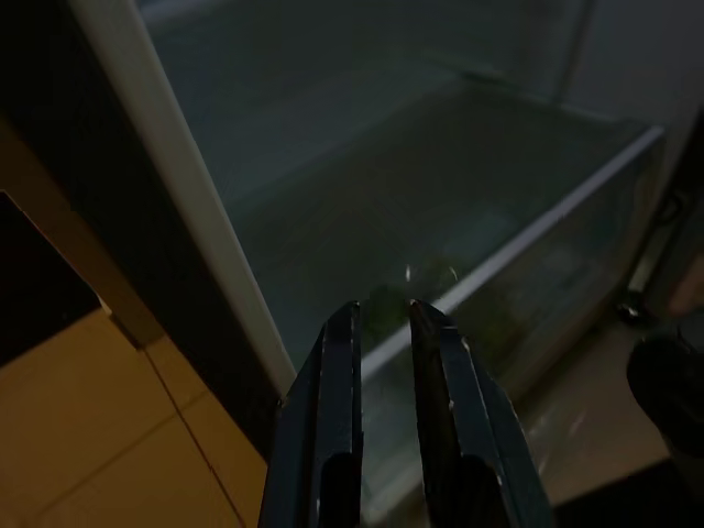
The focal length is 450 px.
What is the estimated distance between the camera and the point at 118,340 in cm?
84.9

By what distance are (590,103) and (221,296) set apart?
0.519 m

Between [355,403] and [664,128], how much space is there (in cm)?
55.4

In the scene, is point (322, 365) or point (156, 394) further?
point (156, 394)

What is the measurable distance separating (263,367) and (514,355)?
428mm

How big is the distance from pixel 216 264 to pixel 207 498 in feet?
1.944

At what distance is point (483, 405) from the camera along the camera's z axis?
0.241 ft

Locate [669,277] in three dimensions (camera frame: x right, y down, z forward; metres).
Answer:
(0.415, 0.025, 0.586)

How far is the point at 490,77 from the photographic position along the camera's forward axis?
0.592 metres

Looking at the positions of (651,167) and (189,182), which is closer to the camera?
(189,182)

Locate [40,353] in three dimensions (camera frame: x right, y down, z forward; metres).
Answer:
(-0.609, 0.183, 0.848)

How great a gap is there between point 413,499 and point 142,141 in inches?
18.45

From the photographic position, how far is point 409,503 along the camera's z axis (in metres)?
0.472

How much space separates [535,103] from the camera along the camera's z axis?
56.5 cm

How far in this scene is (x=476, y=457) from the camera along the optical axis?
0.216ft

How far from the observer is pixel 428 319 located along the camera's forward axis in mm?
95

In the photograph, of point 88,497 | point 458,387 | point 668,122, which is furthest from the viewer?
point 88,497

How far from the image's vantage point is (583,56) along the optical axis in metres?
0.499

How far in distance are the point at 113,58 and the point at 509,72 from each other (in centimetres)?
55.8

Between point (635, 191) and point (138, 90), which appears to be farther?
point (635, 191)

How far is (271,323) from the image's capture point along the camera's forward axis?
0.644ft

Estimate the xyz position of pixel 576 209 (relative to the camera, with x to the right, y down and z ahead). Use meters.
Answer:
(0.211, -0.048, 0.426)

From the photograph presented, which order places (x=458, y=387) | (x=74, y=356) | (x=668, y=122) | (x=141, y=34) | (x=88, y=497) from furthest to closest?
(x=74, y=356) → (x=88, y=497) → (x=668, y=122) → (x=141, y=34) → (x=458, y=387)
